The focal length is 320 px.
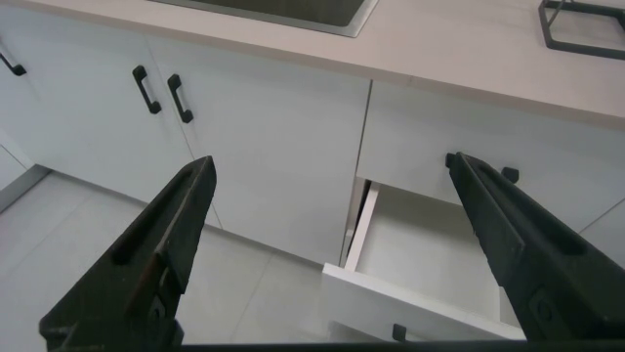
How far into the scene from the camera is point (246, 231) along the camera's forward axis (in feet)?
2.95

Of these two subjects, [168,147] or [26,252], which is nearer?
[168,147]

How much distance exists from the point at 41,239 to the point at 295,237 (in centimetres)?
87.1

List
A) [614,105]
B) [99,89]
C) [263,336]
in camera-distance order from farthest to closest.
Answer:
[263,336], [99,89], [614,105]

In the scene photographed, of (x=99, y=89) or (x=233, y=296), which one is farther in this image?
(x=233, y=296)

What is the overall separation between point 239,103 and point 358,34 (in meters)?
0.22

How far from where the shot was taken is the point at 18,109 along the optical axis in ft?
2.72

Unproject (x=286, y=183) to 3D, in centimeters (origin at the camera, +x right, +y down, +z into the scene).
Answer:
(-5.0, 1.0, 66.1)

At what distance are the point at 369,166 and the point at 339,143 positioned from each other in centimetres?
6.8

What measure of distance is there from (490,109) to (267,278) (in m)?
0.79

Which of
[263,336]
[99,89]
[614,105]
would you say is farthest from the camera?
[263,336]

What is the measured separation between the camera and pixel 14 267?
0.97 meters

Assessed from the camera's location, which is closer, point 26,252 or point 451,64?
point 451,64

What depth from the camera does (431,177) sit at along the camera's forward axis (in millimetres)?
511

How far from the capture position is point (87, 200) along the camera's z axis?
3.633ft

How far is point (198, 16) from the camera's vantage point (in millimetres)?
473

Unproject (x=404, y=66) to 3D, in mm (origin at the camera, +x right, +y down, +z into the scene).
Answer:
(118, -139, 392)

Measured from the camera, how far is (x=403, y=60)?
1.326 feet

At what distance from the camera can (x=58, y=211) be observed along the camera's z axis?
1.08m

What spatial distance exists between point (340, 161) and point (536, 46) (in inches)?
13.43

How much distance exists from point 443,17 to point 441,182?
10.61 inches

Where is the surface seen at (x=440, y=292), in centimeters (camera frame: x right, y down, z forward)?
(25.9, 22.7, 61.9)

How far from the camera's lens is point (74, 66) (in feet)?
2.02
